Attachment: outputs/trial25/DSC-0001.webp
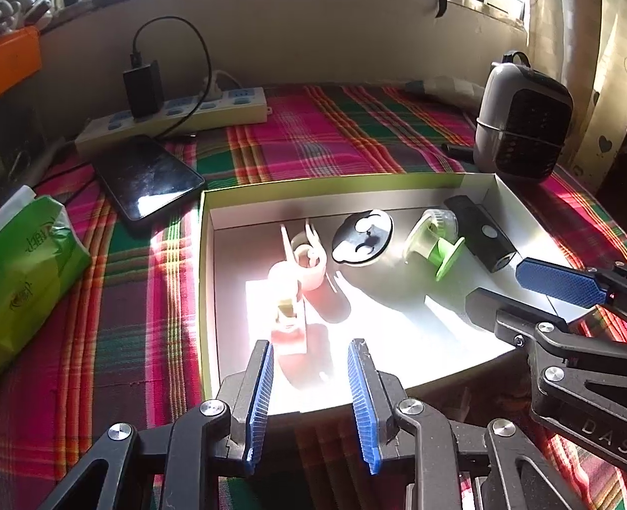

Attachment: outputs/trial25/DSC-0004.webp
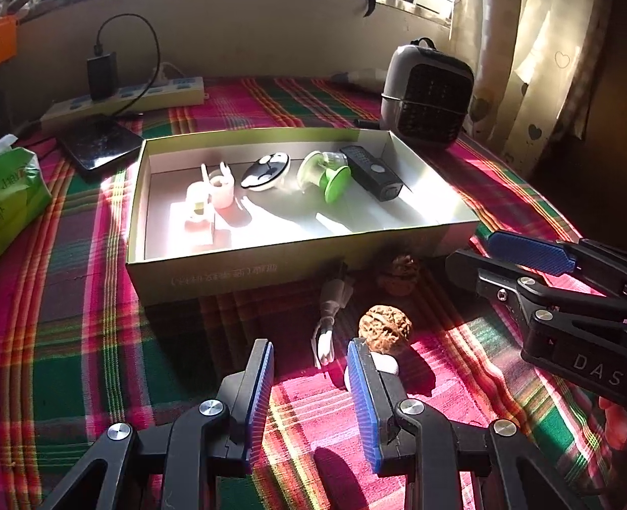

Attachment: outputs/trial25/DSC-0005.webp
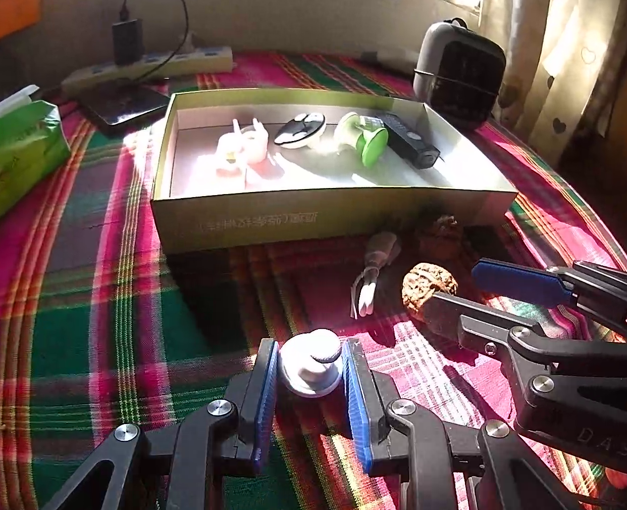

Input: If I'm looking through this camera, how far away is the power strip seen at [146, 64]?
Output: 31.6 cm
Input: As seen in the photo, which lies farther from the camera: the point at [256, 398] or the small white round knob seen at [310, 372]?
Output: The small white round knob seen at [310, 372]
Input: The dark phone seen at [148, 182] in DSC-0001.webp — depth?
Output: 24.5 cm
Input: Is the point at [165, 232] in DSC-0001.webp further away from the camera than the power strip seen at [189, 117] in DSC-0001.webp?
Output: No
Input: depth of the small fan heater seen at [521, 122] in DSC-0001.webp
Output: 24.1 cm
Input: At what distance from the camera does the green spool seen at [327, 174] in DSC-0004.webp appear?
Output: 23.7 cm
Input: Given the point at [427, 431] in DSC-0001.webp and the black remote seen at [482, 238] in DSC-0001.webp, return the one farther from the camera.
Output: The black remote seen at [482, 238] in DSC-0001.webp
